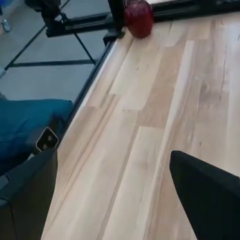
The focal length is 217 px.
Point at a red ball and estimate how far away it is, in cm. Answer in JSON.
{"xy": [138, 17], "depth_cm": 51.2}
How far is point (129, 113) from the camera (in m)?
0.404
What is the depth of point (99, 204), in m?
0.311
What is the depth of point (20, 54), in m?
2.643
